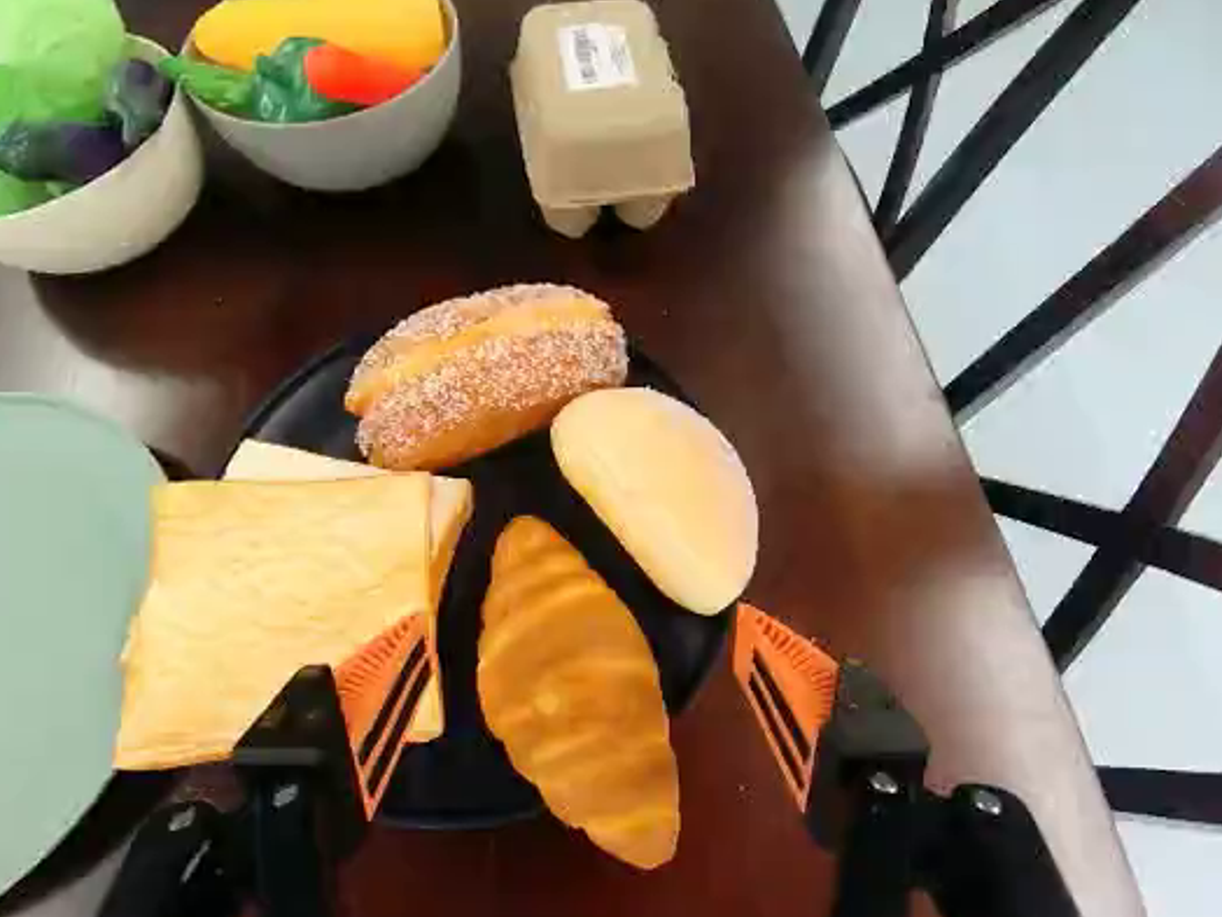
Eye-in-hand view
I'd like the real length of the pale bun at 649,463, please. I need it in cm. Return JSON. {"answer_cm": 10.5}
Determine whether the pale bun at 649,463 is narrower than 3 centimetres. Return JSON. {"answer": false}
Quick check: how far is the pale bun at 649,463 from the black plate at 453,782? I need it in cm. Return JSON. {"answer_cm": 15.3}
